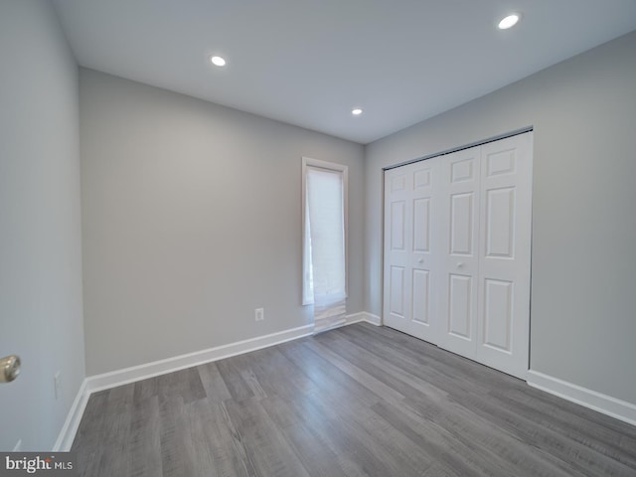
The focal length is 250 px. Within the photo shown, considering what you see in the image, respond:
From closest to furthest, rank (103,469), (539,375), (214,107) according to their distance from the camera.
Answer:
(103,469) < (539,375) < (214,107)

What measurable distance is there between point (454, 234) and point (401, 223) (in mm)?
684

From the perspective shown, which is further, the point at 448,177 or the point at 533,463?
the point at 448,177

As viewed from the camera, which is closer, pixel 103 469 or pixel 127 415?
pixel 103 469

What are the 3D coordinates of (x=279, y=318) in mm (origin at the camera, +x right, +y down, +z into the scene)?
(-446, 933, 2877)

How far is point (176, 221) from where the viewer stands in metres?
2.28

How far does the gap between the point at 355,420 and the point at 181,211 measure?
7.28 feet

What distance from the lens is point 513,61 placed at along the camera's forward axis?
1873mm

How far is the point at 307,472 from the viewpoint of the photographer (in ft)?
4.26

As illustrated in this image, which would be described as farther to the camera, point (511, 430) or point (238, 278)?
point (238, 278)

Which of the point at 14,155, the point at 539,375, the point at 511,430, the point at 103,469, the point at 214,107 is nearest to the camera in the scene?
the point at 14,155

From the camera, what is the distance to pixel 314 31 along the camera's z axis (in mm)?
1608

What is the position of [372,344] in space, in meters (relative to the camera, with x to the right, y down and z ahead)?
(0.62, 1.21, 2.82)

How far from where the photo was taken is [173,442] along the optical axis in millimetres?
1483

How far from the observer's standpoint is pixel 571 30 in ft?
5.22

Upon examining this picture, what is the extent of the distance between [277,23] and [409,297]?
2.95m

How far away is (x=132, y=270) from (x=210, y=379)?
1.14 m

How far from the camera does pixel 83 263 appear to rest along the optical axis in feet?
6.31

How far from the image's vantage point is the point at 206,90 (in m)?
2.26

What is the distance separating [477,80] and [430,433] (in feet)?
8.93

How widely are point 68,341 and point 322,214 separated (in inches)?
98.2

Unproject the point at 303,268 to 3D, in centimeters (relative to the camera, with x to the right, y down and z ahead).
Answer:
(-18, 37, 303)

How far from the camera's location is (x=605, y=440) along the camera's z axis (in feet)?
4.87
